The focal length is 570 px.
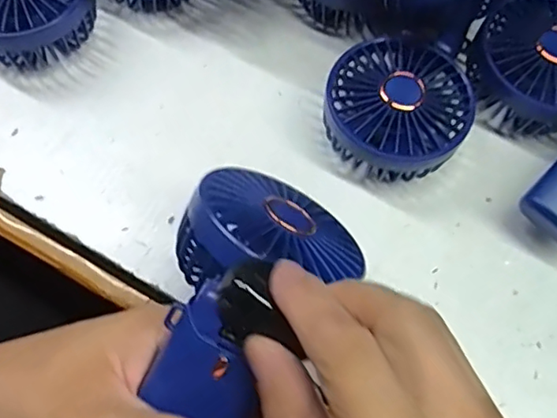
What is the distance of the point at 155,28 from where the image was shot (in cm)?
40.1

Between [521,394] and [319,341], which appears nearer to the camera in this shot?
[319,341]

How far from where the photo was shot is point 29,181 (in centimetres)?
35.7

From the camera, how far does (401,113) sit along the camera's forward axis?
1.089 ft

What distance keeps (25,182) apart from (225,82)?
143 millimetres

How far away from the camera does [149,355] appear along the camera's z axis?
222mm

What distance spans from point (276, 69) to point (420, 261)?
161 mm

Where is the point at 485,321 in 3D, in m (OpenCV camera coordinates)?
(0.121, 0.066, 0.332)

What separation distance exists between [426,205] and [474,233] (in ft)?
0.111

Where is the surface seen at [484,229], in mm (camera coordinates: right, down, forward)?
(127, 13, 352)

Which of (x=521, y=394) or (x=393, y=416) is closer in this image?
(x=393, y=416)

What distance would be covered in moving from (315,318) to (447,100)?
0.673 ft

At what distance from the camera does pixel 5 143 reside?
367 mm

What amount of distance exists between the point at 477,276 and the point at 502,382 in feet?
0.201

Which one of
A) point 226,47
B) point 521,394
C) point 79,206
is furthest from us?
point 226,47

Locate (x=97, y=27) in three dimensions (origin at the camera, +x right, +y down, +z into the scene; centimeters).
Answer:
(-12.7, -12.7, 39.9)

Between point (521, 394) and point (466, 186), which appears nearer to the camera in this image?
point (521, 394)

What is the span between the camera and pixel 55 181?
359mm

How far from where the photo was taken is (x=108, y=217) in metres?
0.350

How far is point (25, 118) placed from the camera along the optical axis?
1.227 feet

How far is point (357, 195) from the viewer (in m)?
0.354

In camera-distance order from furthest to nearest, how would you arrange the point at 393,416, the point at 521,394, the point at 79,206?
1. the point at 79,206
2. the point at 521,394
3. the point at 393,416

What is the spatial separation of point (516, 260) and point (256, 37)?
22.7 cm
